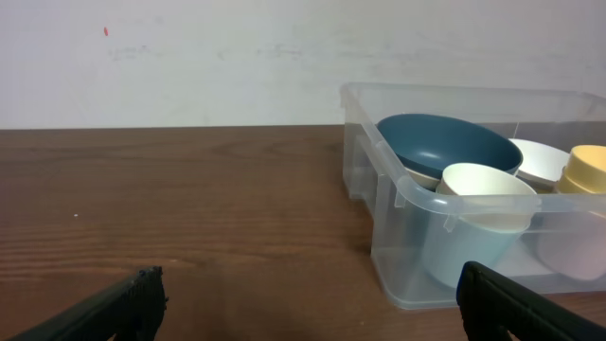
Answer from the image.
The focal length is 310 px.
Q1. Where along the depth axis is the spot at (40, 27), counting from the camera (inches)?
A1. about 18.6 inches

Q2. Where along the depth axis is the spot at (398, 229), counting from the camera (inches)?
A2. about 9.9 inches

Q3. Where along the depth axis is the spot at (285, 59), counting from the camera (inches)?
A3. about 21.7 inches

